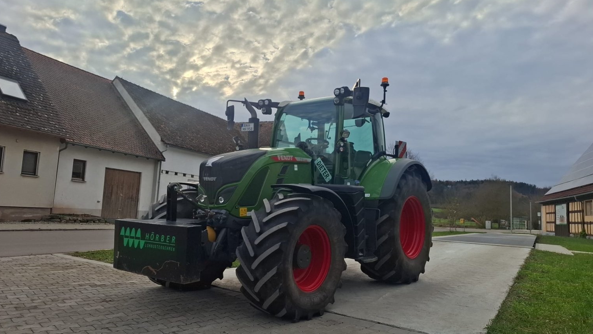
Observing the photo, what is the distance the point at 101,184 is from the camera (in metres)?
17.9

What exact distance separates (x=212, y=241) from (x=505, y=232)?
44.5 meters

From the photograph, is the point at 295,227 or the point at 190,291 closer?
the point at 295,227

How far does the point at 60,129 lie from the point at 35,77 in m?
2.92

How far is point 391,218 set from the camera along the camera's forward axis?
561cm

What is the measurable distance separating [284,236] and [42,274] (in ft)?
12.8

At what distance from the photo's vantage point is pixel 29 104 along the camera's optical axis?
1516 cm

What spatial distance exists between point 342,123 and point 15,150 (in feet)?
45.0

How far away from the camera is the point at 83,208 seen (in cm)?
1700

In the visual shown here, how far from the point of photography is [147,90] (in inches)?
950

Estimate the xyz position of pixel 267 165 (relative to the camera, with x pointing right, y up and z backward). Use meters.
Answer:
(-0.33, 0.02, -4.55)

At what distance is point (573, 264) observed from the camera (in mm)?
8698

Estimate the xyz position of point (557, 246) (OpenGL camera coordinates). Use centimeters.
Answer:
(977, -296, -1510)

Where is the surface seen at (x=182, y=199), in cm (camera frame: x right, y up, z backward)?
(-140, -40, -500)

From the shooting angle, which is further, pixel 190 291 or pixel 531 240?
pixel 531 240

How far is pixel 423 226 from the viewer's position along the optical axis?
6.69m

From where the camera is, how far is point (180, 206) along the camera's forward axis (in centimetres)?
493

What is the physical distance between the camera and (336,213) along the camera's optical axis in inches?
173

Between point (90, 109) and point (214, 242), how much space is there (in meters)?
17.8

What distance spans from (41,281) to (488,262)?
27.1 ft

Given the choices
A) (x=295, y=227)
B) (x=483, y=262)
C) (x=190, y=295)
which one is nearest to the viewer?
(x=295, y=227)

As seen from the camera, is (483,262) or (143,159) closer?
(483,262)

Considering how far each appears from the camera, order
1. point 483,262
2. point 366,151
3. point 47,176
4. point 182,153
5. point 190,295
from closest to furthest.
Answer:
point 190,295, point 366,151, point 483,262, point 47,176, point 182,153
